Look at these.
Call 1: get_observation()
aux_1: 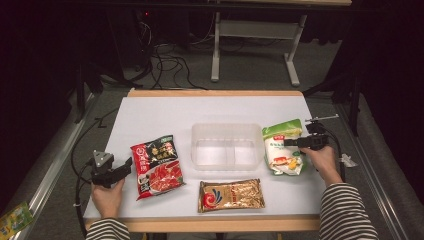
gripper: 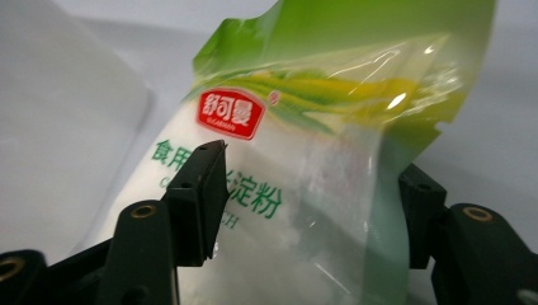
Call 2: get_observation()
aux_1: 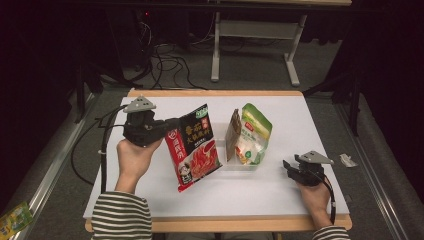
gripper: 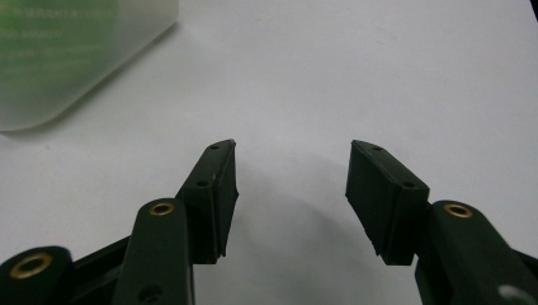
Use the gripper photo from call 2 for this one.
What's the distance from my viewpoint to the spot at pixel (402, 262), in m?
0.075m
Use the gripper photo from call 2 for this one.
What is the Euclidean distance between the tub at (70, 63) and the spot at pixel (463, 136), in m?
0.203m
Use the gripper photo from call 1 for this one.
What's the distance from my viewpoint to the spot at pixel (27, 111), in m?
0.123m
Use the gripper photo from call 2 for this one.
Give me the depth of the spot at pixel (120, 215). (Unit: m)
0.109m
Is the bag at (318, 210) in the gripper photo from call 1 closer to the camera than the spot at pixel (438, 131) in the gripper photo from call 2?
Yes
